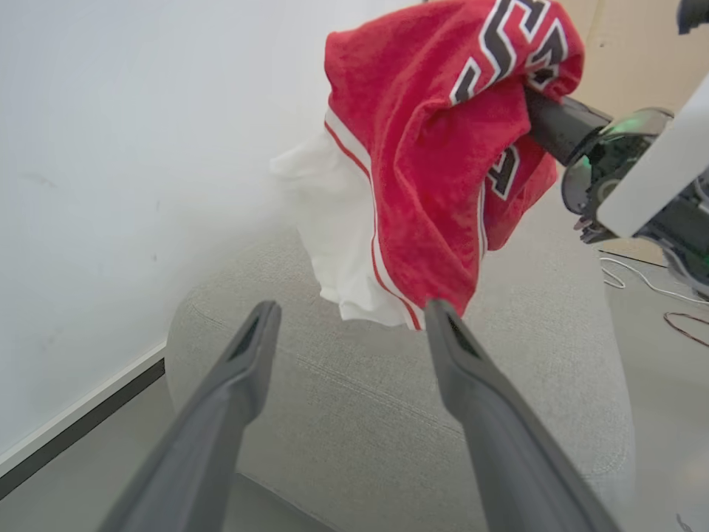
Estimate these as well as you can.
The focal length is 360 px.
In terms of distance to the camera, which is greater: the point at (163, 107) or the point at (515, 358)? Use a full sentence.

Of the pair the point at (163, 107) and the point at (515, 358), the one farther out is the point at (163, 107).

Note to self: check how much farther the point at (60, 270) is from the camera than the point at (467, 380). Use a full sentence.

The range offset of the point at (60, 270) beyond the point at (467, 380) is 16.7 inches.

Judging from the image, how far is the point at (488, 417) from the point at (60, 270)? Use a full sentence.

Measured point to point, the point at (488, 417) and the point at (60, 270) are 24.7 inches apart.

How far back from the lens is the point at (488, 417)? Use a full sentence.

The estimated depth of the point at (488, 417) from the camera is 2.7 inches.

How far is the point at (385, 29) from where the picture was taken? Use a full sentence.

Looking through the camera, the point at (385, 29) is about 7.3 inches away.

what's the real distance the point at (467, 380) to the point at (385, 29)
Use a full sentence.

From the point at (467, 380) to the point at (385, 29) it is 7.2 inches.

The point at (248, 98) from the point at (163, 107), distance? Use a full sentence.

distance from the point at (248, 98) to the point at (163, 107) is roughly 8.2 inches

